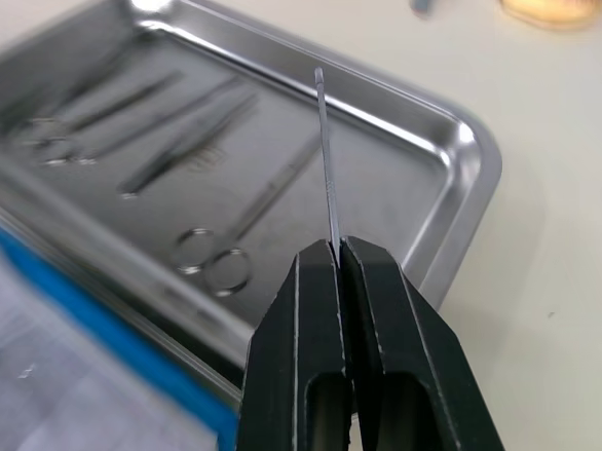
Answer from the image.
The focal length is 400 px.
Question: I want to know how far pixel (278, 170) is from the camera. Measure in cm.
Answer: 25.4 centimetres

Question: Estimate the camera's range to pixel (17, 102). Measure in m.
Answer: 0.254 metres

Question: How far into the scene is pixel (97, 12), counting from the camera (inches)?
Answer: 11.4 inches

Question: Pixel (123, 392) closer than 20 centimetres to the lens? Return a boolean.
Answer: true

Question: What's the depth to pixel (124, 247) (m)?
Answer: 0.208 metres

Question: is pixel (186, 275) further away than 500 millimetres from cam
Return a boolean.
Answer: false

